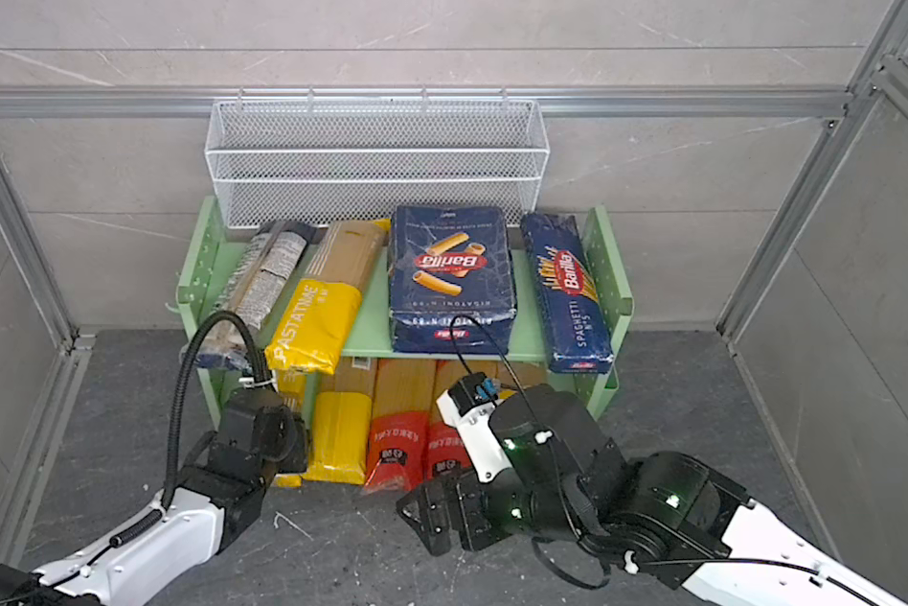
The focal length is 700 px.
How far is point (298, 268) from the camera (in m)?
0.897
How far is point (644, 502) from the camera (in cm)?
47.0
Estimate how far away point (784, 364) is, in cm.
112.3
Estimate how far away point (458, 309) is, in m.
0.779
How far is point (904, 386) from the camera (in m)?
0.916
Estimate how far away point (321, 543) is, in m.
0.971
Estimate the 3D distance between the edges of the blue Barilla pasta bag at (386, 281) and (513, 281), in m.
0.147
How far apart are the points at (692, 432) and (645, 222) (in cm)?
33.9
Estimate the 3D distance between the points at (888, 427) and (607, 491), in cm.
64.1
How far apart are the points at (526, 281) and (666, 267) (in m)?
0.397
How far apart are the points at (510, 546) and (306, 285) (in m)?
0.454
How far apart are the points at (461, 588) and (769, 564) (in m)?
0.531
